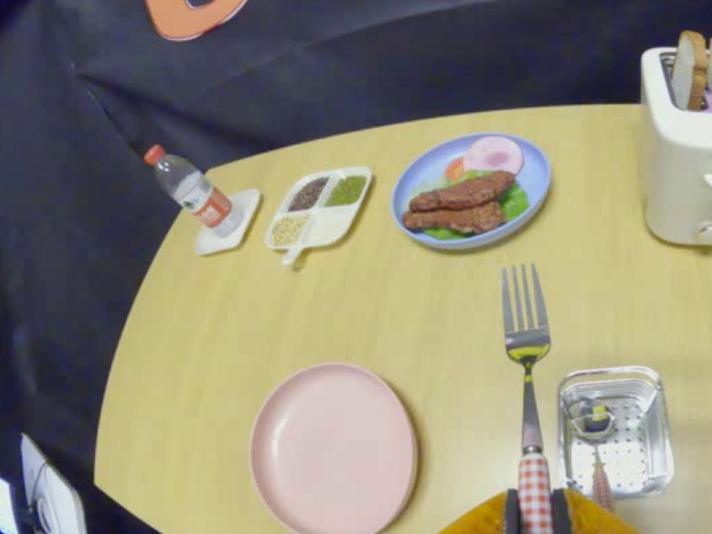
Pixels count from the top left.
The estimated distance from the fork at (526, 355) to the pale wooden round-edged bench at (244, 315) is 50 cm.
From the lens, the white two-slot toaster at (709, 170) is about 26 cm away.
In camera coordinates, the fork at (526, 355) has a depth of 20 cm.
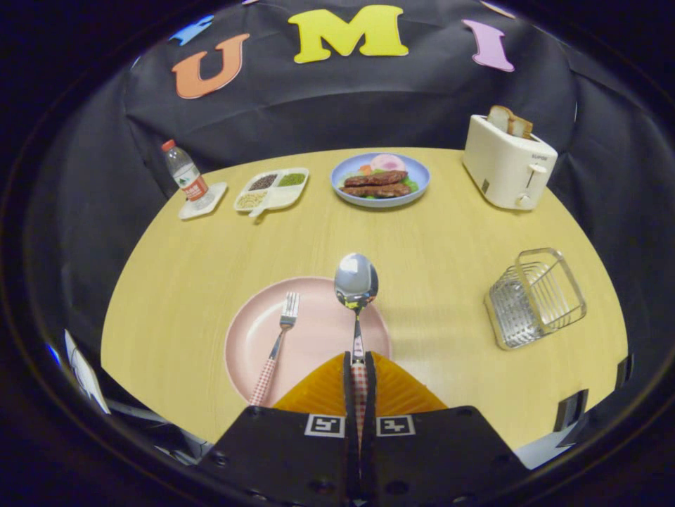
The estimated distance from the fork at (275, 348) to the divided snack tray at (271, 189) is 38 cm.
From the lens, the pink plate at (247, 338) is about 27 cm away.
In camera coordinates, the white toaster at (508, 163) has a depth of 28 cm.
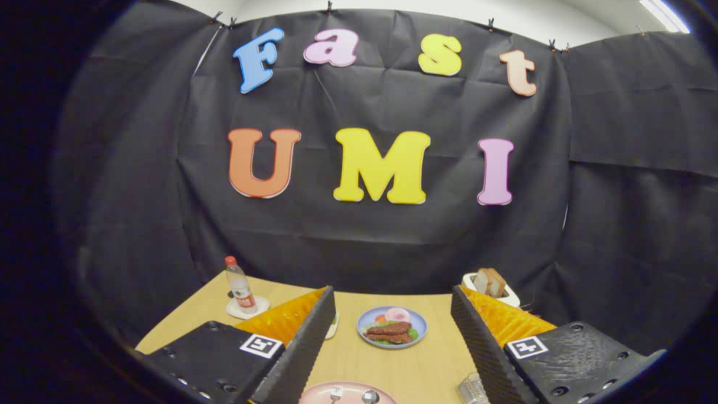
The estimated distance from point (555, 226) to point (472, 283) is 62 cm.
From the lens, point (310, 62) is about 79 cm away.
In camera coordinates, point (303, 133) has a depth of 85 cm.
